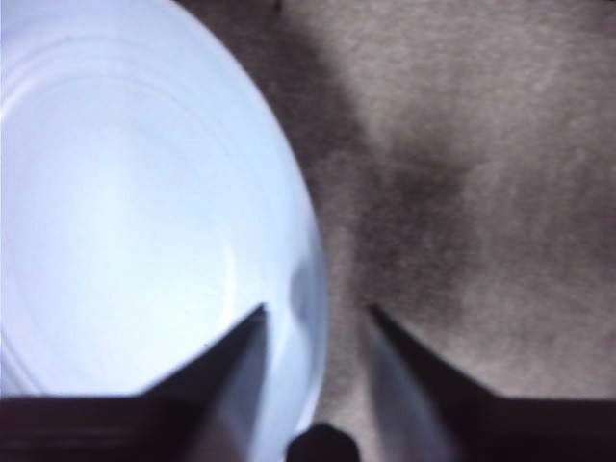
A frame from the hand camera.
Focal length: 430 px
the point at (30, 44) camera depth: 0.15 meters
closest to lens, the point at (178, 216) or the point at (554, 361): the point at (554, 361)
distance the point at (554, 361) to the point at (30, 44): 0.19 meters
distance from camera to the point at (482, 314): 0.13 meters
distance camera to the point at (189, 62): 0.13 meters
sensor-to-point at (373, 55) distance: 0.13 meters
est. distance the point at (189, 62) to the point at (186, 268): 0.07 meters
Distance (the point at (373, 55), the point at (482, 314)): 0.08 meters
